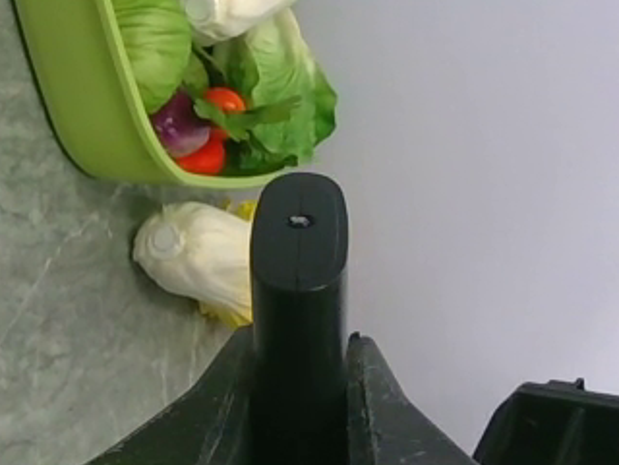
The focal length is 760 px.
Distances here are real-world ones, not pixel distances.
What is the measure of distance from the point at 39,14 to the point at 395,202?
0.43 m

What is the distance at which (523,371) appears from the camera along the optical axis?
31.09 inches

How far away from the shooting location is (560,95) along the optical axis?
77.6 centimetres

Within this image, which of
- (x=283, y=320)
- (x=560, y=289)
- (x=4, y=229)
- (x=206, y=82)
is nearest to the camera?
(x=283, y=320)

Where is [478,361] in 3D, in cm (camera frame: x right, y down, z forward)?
(18.2, 13.8, 80.1)

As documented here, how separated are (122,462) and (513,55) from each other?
0.77 m

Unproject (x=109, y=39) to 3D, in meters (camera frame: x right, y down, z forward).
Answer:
(-0.125, -0.120, 0.484)

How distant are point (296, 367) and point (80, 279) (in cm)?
45.3

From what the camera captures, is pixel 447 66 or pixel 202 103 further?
pixel 447 66

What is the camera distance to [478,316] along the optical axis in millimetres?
800

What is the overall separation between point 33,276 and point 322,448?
0.41 metres

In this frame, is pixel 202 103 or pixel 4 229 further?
pixel 202 103

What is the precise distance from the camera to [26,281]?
46.9 centimetres

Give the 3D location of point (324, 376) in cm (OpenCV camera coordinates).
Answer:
(0.2, 2.0, 10.2)

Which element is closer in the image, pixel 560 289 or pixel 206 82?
pixel 206 82

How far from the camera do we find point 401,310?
82.2cm

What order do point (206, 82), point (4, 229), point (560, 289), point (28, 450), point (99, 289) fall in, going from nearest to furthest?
point (28, 450) → point (4, 229) → point (99, 289) → point (206, 82) → point (560, 289)

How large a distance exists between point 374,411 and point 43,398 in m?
0.40

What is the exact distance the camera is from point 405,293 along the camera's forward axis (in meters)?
0.82

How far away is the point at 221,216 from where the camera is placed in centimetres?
60.2

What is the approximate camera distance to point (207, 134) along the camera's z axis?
2.014 feet

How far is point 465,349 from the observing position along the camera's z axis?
2.641ft

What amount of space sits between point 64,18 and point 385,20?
41.3cm
